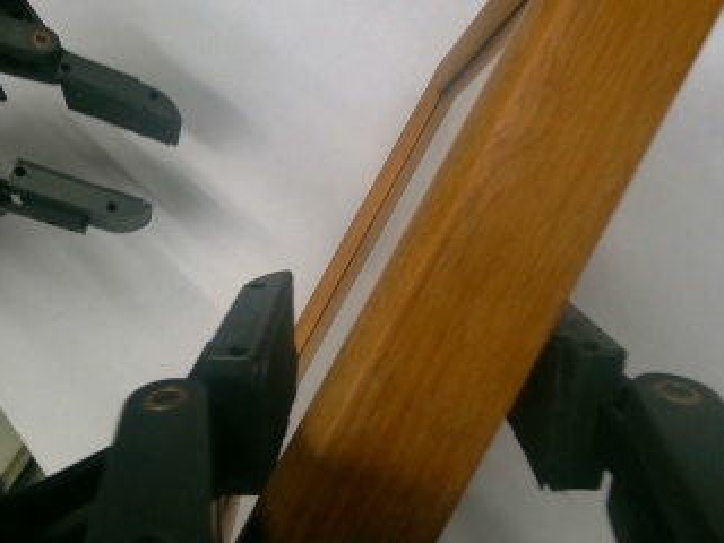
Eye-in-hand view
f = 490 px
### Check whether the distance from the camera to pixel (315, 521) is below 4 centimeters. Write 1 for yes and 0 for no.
0

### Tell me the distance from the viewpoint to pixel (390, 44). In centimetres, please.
20.1

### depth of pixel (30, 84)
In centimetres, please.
24.8

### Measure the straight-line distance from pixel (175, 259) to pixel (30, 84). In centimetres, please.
13.5

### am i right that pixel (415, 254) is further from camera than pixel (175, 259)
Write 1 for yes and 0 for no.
0

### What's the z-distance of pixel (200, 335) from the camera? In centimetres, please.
19.8

